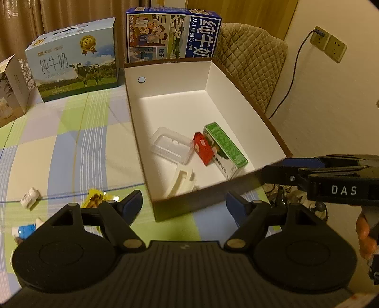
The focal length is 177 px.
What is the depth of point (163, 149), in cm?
38.2
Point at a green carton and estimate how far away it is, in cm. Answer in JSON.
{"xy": [225, 147], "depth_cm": 33.6}
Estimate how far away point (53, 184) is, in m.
0.298
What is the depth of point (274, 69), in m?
0.687
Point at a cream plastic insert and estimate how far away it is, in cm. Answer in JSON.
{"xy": [180, 182], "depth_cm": 33.1}
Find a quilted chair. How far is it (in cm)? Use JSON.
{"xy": [251, 61], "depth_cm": 63.5}
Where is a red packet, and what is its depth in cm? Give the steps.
Location: (203, 150)
Endpoints: (194, 135), (211, 161)
Apparent size = sqrt((211 - 194)**2 + (161 - 135)**2) = 31 px
True size ~ 6.6 cm
Distance from the camera = focal length * true size / apparent size = 177 * 6.6 / 31 = 37.7 cm
